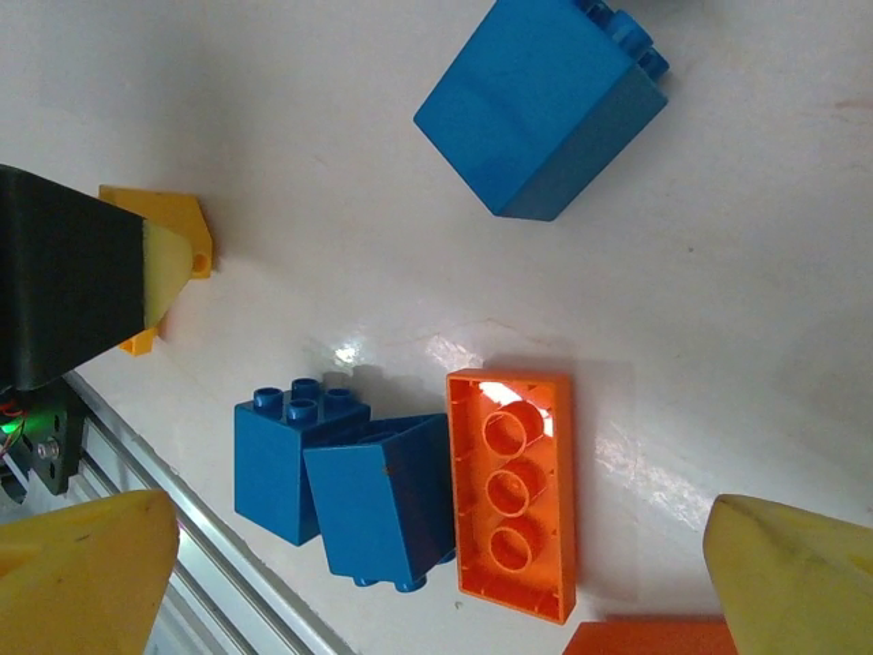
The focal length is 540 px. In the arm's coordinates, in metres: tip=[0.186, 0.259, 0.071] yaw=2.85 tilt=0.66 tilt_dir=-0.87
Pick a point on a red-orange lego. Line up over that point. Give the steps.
Red-orange lego: pixel (510, 416)
Going straight down, the gripper lands at: (549, 440)
Offset right in the picture ≈ -0.009 m
Offset up in the picture ≈ 0.006 m
Picture right, in the arm's axes = (cos(yaw), sin(yaw)) = (cos(2.85), sin(2.85)) = (-0.958, 0.287)
Picture up, in the arm's axes = (-sin(yaw), cos(yaw)) = (-0.287, -0.958)
Move = offset right × picture right + offset up × picture up = -0.009 × (-0.958, 0.287) + 0.006 × (-0.287, -0.958) = (0.007, -0.008) m
New position = tip + move = (0.186, 0.259) + (0.007, -0.008) = (0.193, 0.251) m
Length of the move = √(0.007² + (-0.008)²) = 0.011 m
Lined up before moving (within 0.02 m)? 0.011 < 0.02, so yes
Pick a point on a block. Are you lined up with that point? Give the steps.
Block: pixel (379, 483)
Going straight down, the gripper lands at: (549, 440)
Offset right in the picture ≈ -0.038 m
Offset up in the picture ≈ -0.012 m
Picture right, in the arm's axes = (cos(yaw), sin(yaw)) = (cos(2.85), sin(2.85)) = (-0.958, 0.287)
Picture up, in the arm's axes = (-sin(yaw), cos(yaw)) = (-0.287, -0.958)
Move = offset right × picture right + offset up × picture up = -0.038 × (-0.958, 0.287) + (-0.012) × (-0.287, -0.958) = (0.040, 0.001) m
New position = tip + move = (0.186, 0.259) + (0.040, 0.001) = (0.226, 0.260) m
Length of the move = √(0.040² + 0.001²) = 0.040 m
Lined up (within 0.02 m)? 0.040 ≥ 0.02, so no
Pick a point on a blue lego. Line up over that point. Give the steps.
Blue lego: pixel (550, 89)
Going straight down, the gripper lands at: (549, 440)
Offset right in the picture ≈ 0.007 m
Offset up in the picture ≈ 0.078 m
Picture right, in the arm's axes = (cos(yaw), sin(yaw)) = (cos(2.85), sin(2.85)) = (-0.958, 0.287)
Picture up, in the arm's axes = (-sin(yaw), cos(yaw)) = (-0.287, -0.958)
Move = offset right × picture right + offset up × picture up = 0.007 × (-0.958, 0.287) + 0.078 × (-0.287, -0.958) = (-0.029, -0.073) m
New position = tip + move = (0.186, 0.259) + (-0.029, -0.073) = (0.157, 0.186) m
Length of the move = √((-0.029)² + (-0.073)²) = 0.079 m
Lined up before moving (within 0.02 m)? 0.079 ≥ 0.02, so no
